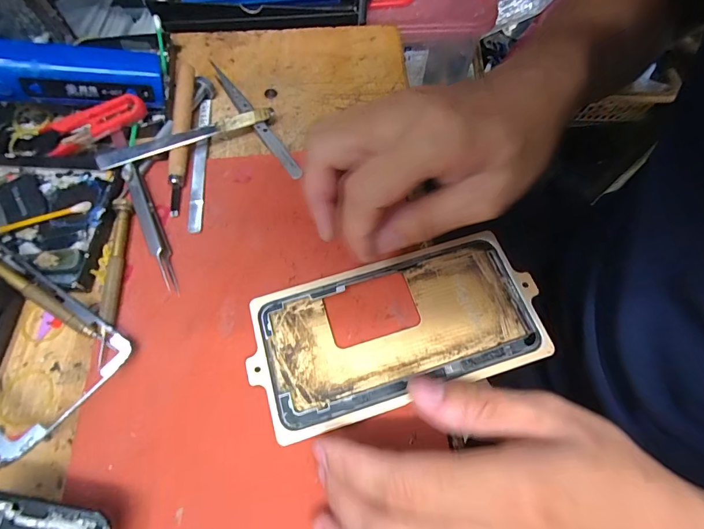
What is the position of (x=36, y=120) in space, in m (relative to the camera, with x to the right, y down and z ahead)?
(-0.252, -0.114, 0.296)

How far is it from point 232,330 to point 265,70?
0.23 meters

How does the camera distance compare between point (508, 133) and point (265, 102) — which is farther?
point (265, 102)

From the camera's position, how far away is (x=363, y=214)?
175mm

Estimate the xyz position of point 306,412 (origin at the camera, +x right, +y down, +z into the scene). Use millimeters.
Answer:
(-25, 81, 204)

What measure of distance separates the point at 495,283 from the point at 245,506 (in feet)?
0.62

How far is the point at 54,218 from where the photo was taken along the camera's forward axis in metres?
0.26

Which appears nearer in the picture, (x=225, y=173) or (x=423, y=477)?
(x=423, y=477)

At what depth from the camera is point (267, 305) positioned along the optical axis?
0.746 ft

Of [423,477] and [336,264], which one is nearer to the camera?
[423,477]

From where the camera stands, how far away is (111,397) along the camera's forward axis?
0.690 ft

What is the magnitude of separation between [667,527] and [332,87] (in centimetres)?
33.8

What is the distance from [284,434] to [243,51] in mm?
321

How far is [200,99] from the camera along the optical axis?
0.30 meters

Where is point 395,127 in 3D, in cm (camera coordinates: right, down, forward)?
(2.1, -6.5, 17.7)

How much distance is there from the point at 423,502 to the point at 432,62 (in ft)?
1.51

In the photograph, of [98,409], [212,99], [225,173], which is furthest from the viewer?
[212,99]

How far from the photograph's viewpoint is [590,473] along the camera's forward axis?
147 millimetres

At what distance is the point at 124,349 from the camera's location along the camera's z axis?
214 mm

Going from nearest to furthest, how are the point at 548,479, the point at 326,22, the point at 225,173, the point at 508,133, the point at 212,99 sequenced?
1. the point at 548,479
2. the point at 508,133
3. the point at 225,173
4. the point at 212,99
5. the point at 326,22

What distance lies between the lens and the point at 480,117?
168 millimetres

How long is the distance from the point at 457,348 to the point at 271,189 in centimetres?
16.8

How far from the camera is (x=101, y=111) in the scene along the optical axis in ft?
0.87
